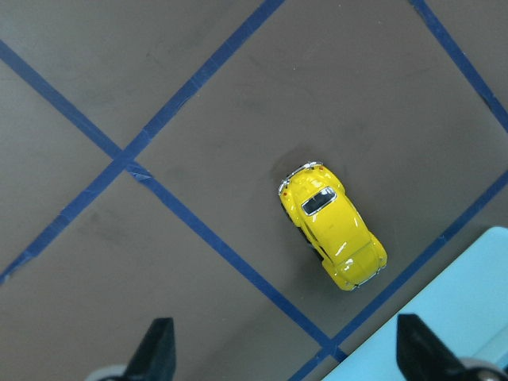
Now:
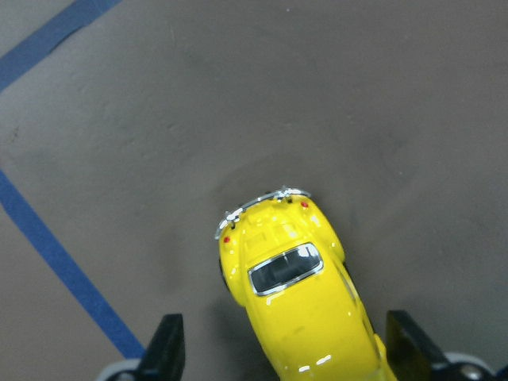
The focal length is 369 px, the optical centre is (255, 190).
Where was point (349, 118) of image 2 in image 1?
[335, 119]
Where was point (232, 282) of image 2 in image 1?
[292, 214]
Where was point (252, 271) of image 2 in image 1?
[303, 205]
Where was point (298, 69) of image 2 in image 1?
[305, 99]
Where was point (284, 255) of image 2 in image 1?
[316, 195]
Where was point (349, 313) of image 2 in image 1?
[353, 216]
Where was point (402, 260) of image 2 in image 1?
[375, 188]
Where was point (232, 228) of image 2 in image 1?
[286, 187]
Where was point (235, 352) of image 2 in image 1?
[295, 255]
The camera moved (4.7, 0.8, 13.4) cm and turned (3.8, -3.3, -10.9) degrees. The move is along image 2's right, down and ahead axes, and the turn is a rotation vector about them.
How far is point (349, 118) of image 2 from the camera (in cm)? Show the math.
Match in image 1: (335, 119)
Lens distortion: small
Without the rotation = (335, 119) rotated by (-3.8, 3.3, 10.9) degrees = (366, 162)
Parallax in y = 162 - 118 = 44 px
Pixels from centre = 162 - 190 = -28 px
Depth = (focal length * move down - pixels from centre * move ahead) / parallax = (369 * 0.8 - (-28) * 13.4) / 44 = (295.2 - (-375.2)) / 44 = 670.4 / 44 = 15.2 cm
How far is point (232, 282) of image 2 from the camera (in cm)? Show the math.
Match in image 1: (292, 214)
Lens distortion: small
Without the rotation = (292, 214) rotated by (-3.8, 3.3, 10.9) degrees = (306, 248)
Parallax in x = 306 - 232 = 74 px
Pixels from centre = 306 - 255 = 51 px
Depth = (focal length * move right - pixels from centre * move ahead) / parallax = (369 * 4.7 - 51 * 13.4) / 74 = (1734.3 - 683.4) / 74 = 1050.9 / 74 = 14.2 cm
